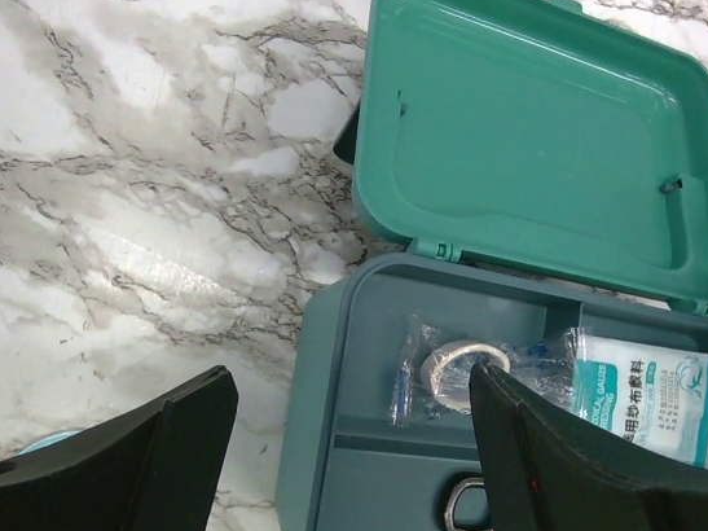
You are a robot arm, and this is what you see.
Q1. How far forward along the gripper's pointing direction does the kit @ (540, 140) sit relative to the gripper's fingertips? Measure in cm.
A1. Approximately 16.5cm

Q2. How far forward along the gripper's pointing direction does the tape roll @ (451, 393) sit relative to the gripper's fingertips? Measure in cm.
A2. Approximately 3.0cm

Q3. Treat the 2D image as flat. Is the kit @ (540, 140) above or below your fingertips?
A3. Above

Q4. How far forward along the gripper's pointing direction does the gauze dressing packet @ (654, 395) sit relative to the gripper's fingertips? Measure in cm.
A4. Approximately 4.6cm

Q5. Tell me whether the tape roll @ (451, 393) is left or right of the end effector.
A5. Right

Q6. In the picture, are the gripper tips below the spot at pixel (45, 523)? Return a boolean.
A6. False

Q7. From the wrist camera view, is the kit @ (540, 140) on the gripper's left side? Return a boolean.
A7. False

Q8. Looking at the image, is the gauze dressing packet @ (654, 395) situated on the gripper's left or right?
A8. Right

